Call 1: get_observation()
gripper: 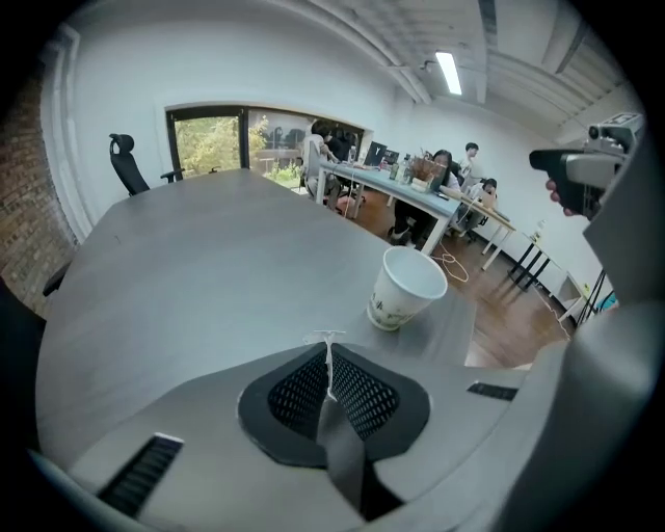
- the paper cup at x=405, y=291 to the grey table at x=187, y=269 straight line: 301 mm
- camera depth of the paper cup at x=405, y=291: 132 mm
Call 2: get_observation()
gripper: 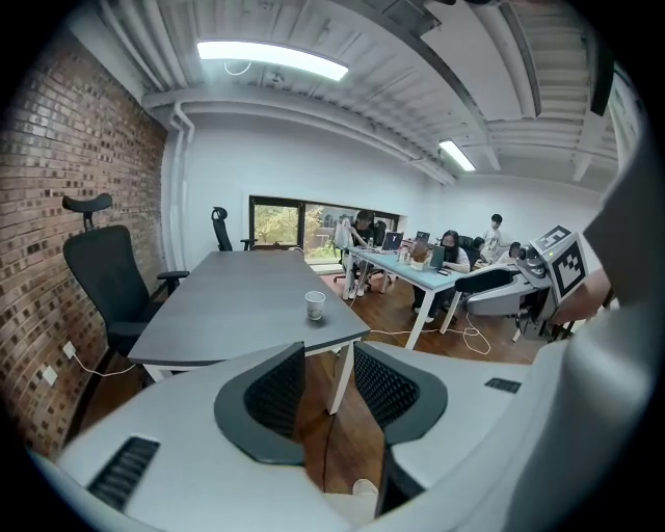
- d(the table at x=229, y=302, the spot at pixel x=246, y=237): 1878 mm
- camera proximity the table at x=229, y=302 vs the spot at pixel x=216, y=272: The table at x=229, y=302
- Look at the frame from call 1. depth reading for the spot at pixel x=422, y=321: 198 mm
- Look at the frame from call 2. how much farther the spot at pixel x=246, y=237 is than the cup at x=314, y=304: 1629 mm
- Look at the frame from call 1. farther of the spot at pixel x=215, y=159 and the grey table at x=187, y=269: The spot at pixel x=215, y=159
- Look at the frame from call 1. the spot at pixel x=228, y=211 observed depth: 355 mm
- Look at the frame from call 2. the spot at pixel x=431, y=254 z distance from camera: 1184 mm
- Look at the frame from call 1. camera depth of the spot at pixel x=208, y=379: 106 mm
